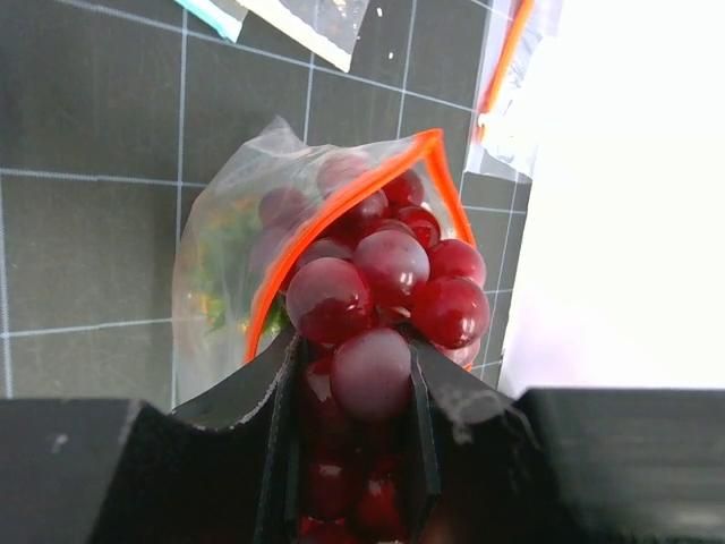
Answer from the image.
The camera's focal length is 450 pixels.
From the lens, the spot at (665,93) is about 20.2 inches away.
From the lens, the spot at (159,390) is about 14.3 inches away.
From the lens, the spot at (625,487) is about 1.2 inches away.
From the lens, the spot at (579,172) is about 23.5 inches away.
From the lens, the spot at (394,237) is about 4.5 inches away.
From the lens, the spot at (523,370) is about 26.6 inches away.
